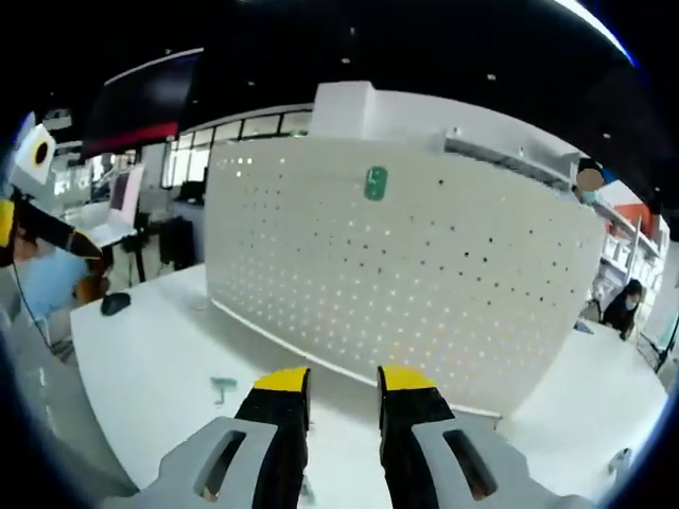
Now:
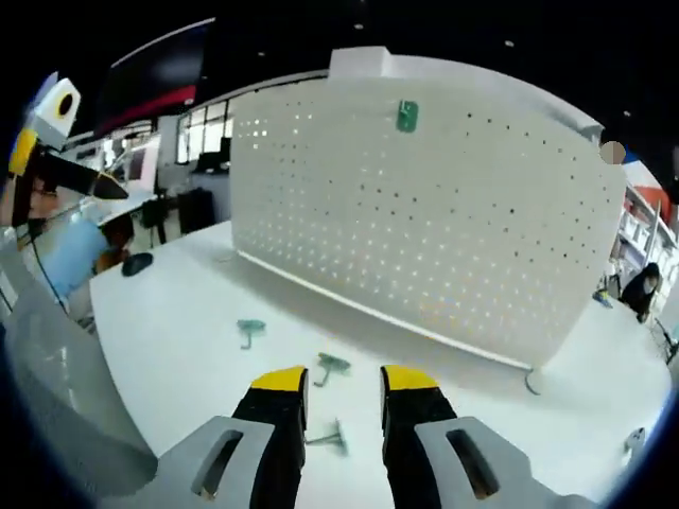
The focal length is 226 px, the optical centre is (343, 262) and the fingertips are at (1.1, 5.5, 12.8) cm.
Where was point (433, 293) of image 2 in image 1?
[403, 343]
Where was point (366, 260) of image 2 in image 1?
[334, 310]
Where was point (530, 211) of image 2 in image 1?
[504, 259]
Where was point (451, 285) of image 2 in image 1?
[421, 335]
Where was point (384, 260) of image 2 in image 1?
[353, 310]
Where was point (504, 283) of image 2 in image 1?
[476, 332]
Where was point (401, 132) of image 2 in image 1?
[369, 199]
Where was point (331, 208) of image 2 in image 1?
[302, 259]
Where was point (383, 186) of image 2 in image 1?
[353, 237]
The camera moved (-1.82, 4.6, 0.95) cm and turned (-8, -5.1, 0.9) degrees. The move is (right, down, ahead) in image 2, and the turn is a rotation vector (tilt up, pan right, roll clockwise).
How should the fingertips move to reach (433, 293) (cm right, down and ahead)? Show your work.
Match in image 1: (403, 343)
Lens distortion: too large to triangulate
Estimated depth: about 31.2 cm
Right of the camera: about 13.2 cm
Down from the camera: about 4.5 cm
From the fingertips = (right, down, depth) - fingertips = (13.2, 4.5, 31.2) - (1.1, 5.5, 12.8) = (12.1, -1.0, 18.4) cm
Would the fingertips close on that exact spot? no
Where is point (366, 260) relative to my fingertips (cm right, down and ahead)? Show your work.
Match in image 1: (334, 310)
Lens distortion: too large to triangulate
Estimated depth: about 34.7 cm
Right of the camera = (x - centre x) * depth / focal length = (366 - 343) * 34.7 / 226 = 3.5 cm
Down from the camera = (y - centre y) * depth / focal length = (260 - 262) * 34.7 / 226 = -0.3 cm
From the fingertips = (right, down, depth) - fingertips = (3.5, -0.3, 34.7) - (1.1, 5.5, 12.8) = (2.4, -5.8, 21.9) cm
Would the fingertips close on that exact spot? no
